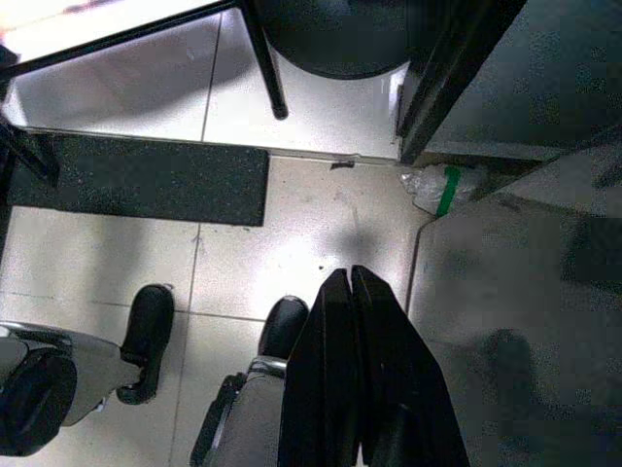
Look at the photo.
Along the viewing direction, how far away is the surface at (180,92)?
26.4 inches.
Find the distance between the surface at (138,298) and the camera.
25.3 inches.
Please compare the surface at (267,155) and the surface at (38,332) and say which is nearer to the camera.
The surface at (38,332).
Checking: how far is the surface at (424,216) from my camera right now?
25.8 inches.
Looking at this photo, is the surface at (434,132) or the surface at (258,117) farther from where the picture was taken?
The surface at (258,117).
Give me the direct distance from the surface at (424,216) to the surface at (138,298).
19.3 inches.
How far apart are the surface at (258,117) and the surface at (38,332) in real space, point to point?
17.1 inches.
